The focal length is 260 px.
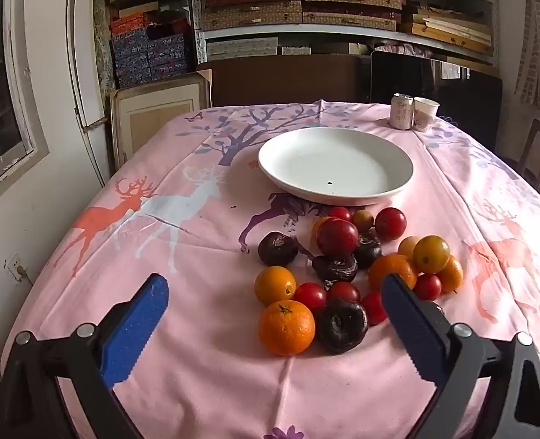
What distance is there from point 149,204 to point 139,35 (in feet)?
4.798

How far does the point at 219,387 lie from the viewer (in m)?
0.163

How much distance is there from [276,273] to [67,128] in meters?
1.430

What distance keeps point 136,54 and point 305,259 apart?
1.648 meters

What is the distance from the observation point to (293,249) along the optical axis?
0.272 m

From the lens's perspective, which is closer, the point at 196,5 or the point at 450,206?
the point at 450,206

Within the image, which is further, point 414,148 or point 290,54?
point 290,54

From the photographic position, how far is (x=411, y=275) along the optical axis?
0.661 feet

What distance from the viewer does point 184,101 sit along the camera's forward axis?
1255mm

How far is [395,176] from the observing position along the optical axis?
381 millimetres

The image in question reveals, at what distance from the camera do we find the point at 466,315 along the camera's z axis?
186 mm

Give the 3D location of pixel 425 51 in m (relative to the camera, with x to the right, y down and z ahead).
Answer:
(0.961, -1.018, 1.129)

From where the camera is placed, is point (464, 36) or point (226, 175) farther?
point (464, 36)

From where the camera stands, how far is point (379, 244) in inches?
10.28

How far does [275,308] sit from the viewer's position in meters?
0.190

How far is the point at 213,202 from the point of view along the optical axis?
37.5 cm

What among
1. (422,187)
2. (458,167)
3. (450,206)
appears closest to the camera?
(450,206)

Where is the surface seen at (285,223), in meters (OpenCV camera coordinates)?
(0.020, 0.006, 0.327)

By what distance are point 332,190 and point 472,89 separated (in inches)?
58.51

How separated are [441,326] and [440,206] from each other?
13.49 inches

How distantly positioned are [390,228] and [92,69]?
1.669 metres

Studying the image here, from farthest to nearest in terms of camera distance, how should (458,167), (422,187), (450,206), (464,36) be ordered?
(464,36) → (458,167) → (422,187) → (450,206)

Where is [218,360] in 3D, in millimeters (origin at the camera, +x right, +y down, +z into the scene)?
(-41, 115, 185)
